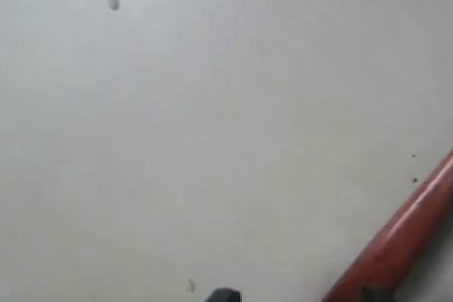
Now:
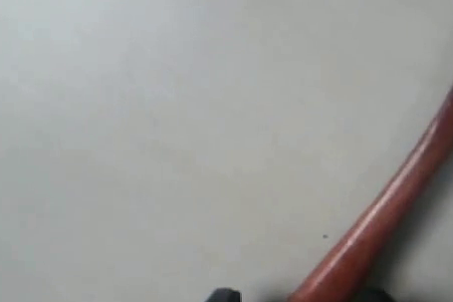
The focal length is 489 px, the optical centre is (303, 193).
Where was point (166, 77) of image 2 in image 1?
[285, 2]
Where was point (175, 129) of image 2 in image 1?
[291, 49]
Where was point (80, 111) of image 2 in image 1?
[210, 35]
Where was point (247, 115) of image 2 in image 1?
[355, 34]
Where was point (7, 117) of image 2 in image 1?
[150, 42]
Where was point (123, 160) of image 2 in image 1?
[246, 79]
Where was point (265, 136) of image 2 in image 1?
[371, 53]
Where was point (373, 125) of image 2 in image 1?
out of view
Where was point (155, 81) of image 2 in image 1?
[275, 6]
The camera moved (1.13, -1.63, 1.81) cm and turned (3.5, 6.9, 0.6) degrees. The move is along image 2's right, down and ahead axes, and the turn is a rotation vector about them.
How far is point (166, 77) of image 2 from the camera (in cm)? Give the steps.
In image 1: (285, 2)
Lens distortion: small
With the camera's turn undone = (285, 2) rotated by (-3.5, -6.9, -0.6) degrees = (225, 34)
Disparity in x = 225 - 166 = 59 px
Pixels from centre = 225 - 303 = -78 px
Depth = (focal length * move right - pixels from centre * move ahead) / disparity = (489 * 1.13 - (-78) * 1.81) / 59 = (552.57 - (-141.18)) / 59 = 693.75 / 59 = 11.8 cm
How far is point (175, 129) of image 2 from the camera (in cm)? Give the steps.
In image 1: (291, 49)
Lens distortion: small
With the camera's turn undone = (291, 49) rotated by (-3.5, -6.9, -0.6) degrees = (231, 80)
Disparity in x = 231 - 175 = 56 px
Pixels from centre = 231 - 303 = -72 px
Depth = (focal length * move right - pixels from centre * move ahead) / disparity = (489 * 1.13 - (-72) * 1.81) / 56 = (552.57 - (-130.32)) / 56 = 682.89 / 56 = 12.2 cm
